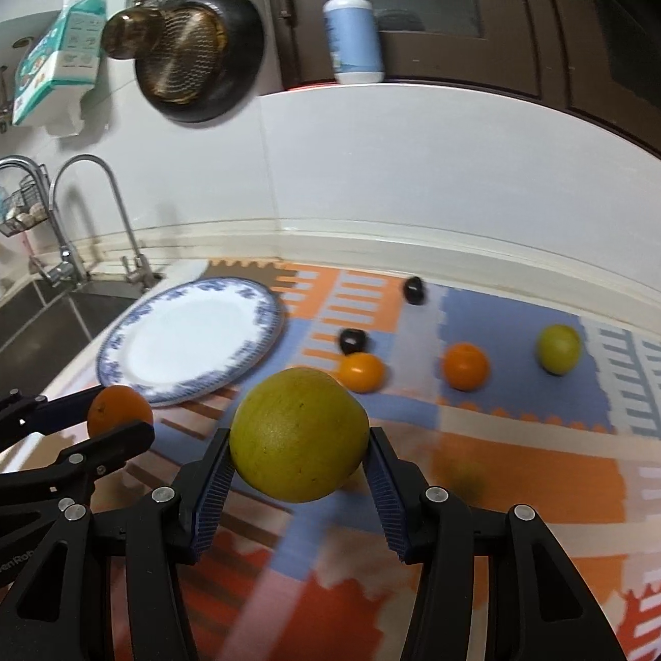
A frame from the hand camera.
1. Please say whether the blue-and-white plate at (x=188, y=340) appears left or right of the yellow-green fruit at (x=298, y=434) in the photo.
left
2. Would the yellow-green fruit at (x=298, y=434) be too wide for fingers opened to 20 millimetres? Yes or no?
Yes.
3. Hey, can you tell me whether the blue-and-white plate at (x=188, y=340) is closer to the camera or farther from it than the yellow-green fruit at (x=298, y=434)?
farther
